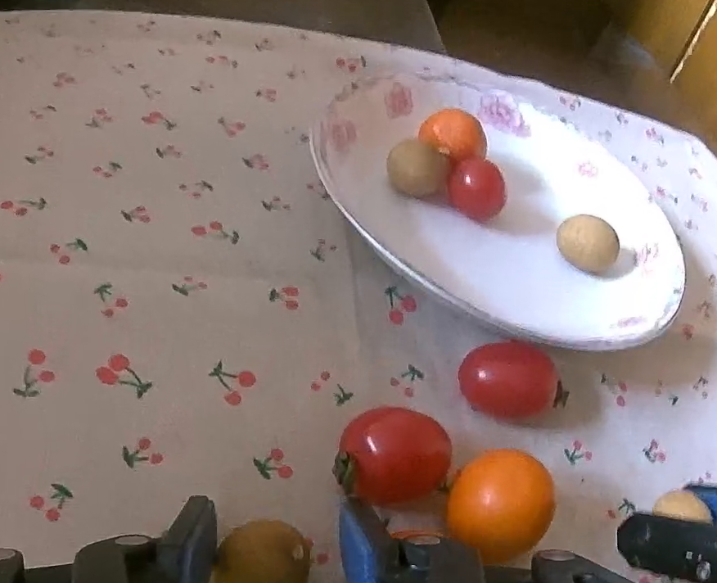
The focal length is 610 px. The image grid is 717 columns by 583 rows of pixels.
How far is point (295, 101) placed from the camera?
33.3 cm

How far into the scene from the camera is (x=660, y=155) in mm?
417

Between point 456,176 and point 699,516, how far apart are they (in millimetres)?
174

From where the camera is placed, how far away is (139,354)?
196 mm

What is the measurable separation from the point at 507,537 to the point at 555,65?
121.0cm

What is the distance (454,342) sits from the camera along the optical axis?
24.1 cm

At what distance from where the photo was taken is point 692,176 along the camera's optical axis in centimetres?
41.3

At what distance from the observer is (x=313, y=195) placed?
0.276 meters

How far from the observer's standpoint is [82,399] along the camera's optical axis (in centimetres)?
17.8

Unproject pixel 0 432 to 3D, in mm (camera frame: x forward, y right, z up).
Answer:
(162, -109, -41)

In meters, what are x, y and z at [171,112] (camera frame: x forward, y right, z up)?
(0.297, -0.093, 0.094)

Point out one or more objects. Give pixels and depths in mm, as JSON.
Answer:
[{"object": "tablecloth", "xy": [41, 311], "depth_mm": 194}, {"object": "plate", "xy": [638, 332], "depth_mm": 226}]

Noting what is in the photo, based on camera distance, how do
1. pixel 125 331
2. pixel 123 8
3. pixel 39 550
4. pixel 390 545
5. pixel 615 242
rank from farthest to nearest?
pixel 123 8, pixel 615 242, pixel 125 331, pixel 39 550, pixel 390 545

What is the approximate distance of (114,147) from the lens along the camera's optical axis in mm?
265

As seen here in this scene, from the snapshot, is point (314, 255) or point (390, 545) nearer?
point (390, 545)

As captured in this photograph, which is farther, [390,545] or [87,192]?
[87,192]

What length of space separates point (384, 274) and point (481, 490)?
10.9 cm

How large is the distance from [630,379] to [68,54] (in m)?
0.346
